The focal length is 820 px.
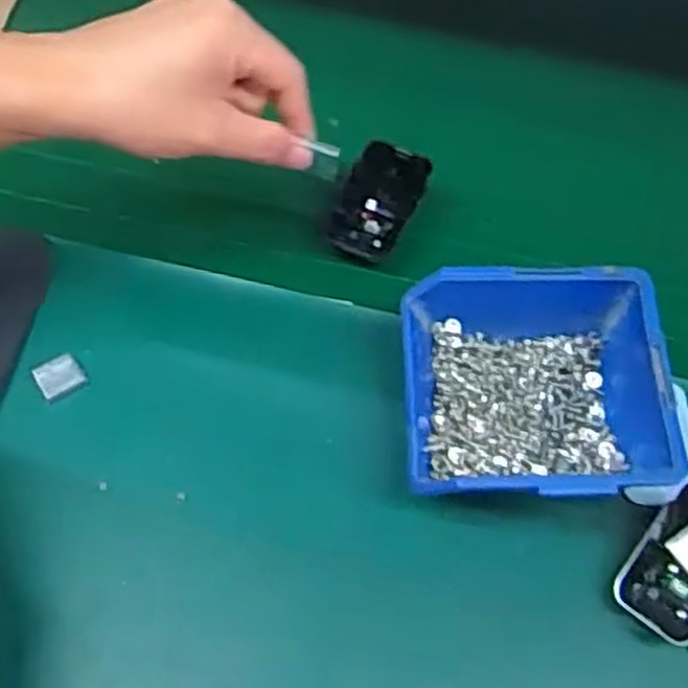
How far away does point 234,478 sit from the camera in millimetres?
416

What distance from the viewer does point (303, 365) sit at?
445mm

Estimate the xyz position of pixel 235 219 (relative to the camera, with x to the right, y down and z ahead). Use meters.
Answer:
(-0.067, -0.077, 0.509)

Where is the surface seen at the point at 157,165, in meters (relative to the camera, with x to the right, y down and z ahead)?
(-0.118, -0.113, 0.525)

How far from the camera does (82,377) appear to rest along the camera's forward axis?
0.435m

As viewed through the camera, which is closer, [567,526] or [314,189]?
[567,526]

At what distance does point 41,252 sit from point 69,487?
0.473 feet

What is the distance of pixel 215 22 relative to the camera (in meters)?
0.371

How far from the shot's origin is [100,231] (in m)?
0.500

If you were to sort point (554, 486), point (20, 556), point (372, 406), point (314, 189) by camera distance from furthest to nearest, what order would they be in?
point (314, 189) > point (372, 406) > point (20, 556) > point (554, 486)

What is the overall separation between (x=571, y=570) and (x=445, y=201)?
24.3 cm

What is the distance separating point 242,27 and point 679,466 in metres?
0.278

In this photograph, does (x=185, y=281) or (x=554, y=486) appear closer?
(x=554, y=486)

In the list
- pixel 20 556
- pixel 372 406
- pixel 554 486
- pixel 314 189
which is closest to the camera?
pixel 554 486

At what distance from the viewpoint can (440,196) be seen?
1.706 feet

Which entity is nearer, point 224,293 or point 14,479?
point 14,479

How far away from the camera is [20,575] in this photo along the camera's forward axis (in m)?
0.383

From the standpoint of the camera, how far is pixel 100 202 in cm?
51.1

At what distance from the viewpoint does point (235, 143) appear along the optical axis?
397 mm

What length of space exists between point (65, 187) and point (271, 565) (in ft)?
0.897

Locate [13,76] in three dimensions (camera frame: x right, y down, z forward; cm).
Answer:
(-13.8, -11.2, 35.0)

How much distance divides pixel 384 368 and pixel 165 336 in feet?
0.396

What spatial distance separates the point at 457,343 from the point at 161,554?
18.2cm
